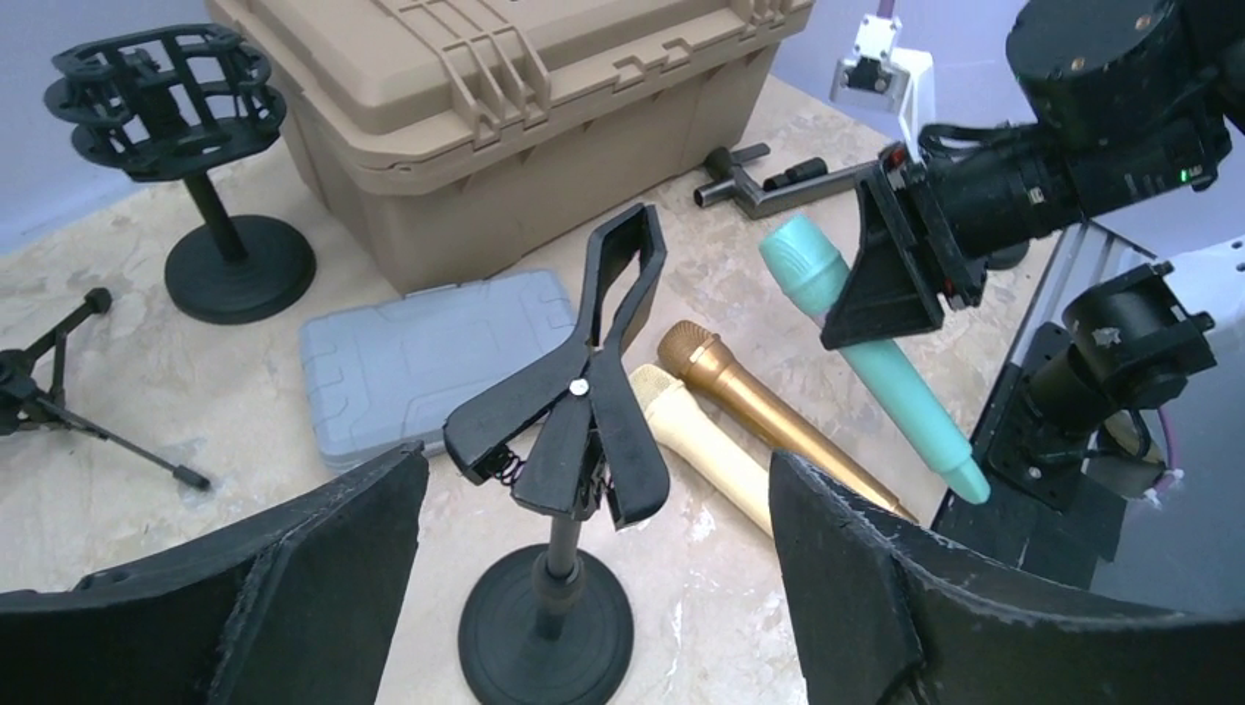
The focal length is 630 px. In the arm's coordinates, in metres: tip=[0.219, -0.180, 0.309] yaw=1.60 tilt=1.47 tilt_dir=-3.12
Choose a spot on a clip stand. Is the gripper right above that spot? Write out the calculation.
Clip stand: at (520, 617)
Where the gripper would land: (598, 461)
Gap right in the picture ≈ -0.029 m
Gap up in the picture ≈ 0.032 m, ignoring height (the point only appears below the landing spot because of the viewpoint)
Picture right, in the arm's axes = (cos(yaw), sin(yaw)) = (cos(1.60), sin(1.60)) = (-0.029, 1.000)
Picture up, in the arm's axes = (-sin(yaw), cos(yaw)) = (-1.000, -0.029)
Move = gap right * picture right + gap up * picture up = -0.029 * (-0.029, 1.000) + 0.032 * (-1.000, -0.029) = (-0.031, -0.030) m
New position = tip + move = (0.219, -0.180) + (-0.031, -0.030) = (0.188, -0.210) m
Distance to move = sqrt((-0.031)^2 + (-0.030)^2) = 0.043 m
Lined up (within 0.02 m)? 0.043 >= 0.02, so no
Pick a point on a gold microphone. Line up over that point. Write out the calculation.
Gold microphone: at (693, 353)
Where the gripper would land: (598, 461)
Gap right in the picture ≈ 0.086 m
Gap up in the picture ≈ 0.223 m
Picture right, in the arm's axes = (cos(yaw), sin(yaw)) = (cos(1.60), sin(1.60)) = (-0.029, 1.000)
Picture up, in the arm's axes = (-sin(yaw), cos(yaw)) = (-1.000, -0.029)
Move = gap right * picture right + gap up * picture up = 0.086 * (-0.029, 1.000) + 0.223 * (-1.000, -0.029) = (-0.225, 0.080) m
New position = tip + move = (0.219, -0.180) + (-0.225, 0.080) = (-0.006, -0.100) m
Distance to move = sqrt((-0.225)^2 + 0.080^2) = 0.239 m
Lined up to begin with (within 0.02 m)? 0.239 >= 0.02, so no
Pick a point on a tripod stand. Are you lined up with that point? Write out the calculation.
Tripod stand: at (33, 407)
Where the gripper would land: (598, 461)
Gap right in the picture ≈ -0.340 m
Gap up in the picture ≈ 0.137 m
Picture right, in the arm's axes = (cos(yaw), sin(yaw)) = (cos(1.60), sin(1.60)) = (-0.029, 1.000)
Picture up, in the arm's axes = (-sin(yaw), cos(yaw)) = (-1.000, -0.029)
Move = gap right * picture right + gap up * picture up = -0.340 * (-0.029, 1.000) + 0.137 * (-1.000, -0.029) = (-0.127, -0.344) m
New position = tip + move = (0.219, -0.180) + (-0.127, -0.344) = (0.092, -0.524) m
Distance to move = sqrt((-0.127)^2 + (-0.344)^2) = 0.367 m
Lined up (within 0.02 m)? 0.367 >= 0.02, so no
